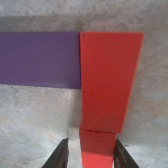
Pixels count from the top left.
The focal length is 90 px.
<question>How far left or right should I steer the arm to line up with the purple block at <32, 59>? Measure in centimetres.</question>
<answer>Left: 3.4 centimetres.</answer>
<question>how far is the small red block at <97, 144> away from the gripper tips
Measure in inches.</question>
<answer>Approximately 0.7 inches.</answer>
